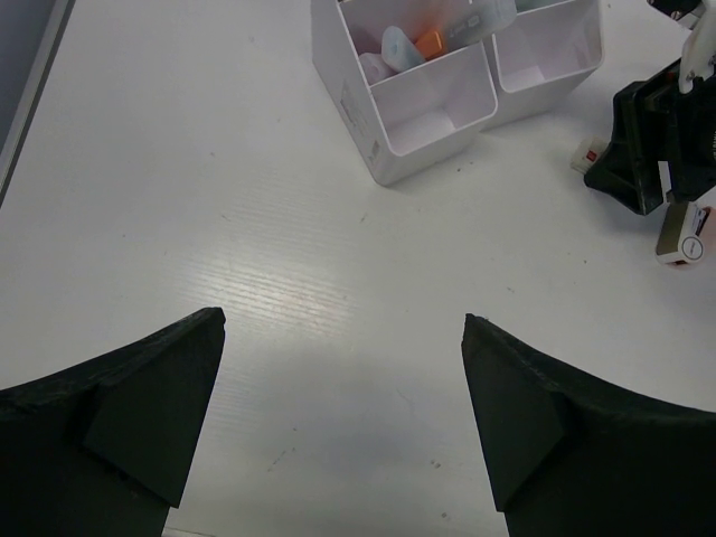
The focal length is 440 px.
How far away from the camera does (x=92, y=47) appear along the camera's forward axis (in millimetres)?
378

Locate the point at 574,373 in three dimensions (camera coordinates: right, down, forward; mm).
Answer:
(46, 21, 92)

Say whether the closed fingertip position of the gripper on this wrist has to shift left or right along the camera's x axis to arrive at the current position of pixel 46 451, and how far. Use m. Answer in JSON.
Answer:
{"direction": "left", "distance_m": 0.042}

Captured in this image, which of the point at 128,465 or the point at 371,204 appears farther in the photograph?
the point at 371,204

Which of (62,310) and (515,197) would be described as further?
(515,197)

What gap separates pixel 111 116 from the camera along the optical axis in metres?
0.37

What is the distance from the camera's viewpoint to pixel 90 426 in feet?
0.25

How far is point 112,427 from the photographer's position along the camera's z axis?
84 millimetres

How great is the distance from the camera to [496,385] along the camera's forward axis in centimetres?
11.1

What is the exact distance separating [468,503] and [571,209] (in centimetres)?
27.2

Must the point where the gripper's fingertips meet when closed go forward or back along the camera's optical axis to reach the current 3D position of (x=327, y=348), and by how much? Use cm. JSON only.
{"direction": "forward", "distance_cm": 21.1}

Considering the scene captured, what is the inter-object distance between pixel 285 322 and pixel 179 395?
246 mm

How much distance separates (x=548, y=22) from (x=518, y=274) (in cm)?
20.5

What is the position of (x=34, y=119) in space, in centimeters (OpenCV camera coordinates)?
(-27.1, -12.8, 36.4)

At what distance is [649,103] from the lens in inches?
11.60

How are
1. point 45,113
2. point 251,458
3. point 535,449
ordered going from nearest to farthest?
point 535,449 → point 251,458 → point 45,113

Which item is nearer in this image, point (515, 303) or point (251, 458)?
point (251, 458)

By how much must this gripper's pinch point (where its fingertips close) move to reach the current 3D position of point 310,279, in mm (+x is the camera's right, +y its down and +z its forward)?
(-34, -11, 218)

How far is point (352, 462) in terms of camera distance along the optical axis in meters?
0.35

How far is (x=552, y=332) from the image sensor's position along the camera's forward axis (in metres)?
0.38

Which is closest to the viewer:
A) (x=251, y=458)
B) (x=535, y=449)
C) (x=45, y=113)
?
(x=535, y=449)

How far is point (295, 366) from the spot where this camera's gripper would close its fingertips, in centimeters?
21.9

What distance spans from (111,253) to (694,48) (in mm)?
434

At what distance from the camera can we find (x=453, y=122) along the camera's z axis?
1.292 feet

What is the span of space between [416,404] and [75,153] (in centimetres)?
35.2

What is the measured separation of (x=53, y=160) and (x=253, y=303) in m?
0.20

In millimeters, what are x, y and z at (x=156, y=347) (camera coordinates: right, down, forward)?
(-49, 18, 105)
